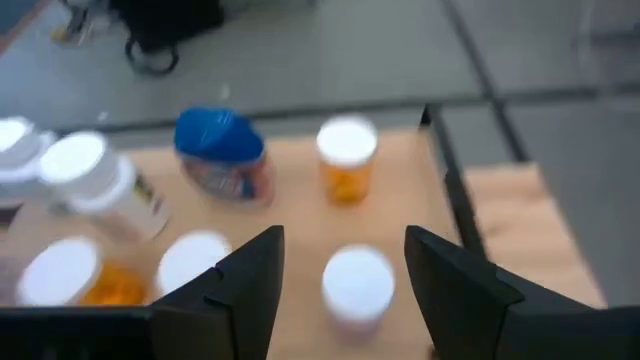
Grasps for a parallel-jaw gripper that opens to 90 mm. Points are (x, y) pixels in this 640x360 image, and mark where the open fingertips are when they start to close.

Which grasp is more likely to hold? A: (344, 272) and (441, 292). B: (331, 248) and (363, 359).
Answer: B

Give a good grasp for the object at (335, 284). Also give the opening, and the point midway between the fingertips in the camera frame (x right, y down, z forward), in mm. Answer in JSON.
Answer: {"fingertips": [[308, 287], [406, 303]], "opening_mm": 64, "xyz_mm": [26, 74, 212]}

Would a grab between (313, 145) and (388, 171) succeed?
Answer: Yes

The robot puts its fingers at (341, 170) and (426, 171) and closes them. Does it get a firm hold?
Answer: No

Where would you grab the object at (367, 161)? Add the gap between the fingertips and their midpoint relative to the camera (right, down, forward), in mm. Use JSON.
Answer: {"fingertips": [[305, 164], [387, 164]], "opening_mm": 68, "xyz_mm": [24, -16, 270]}

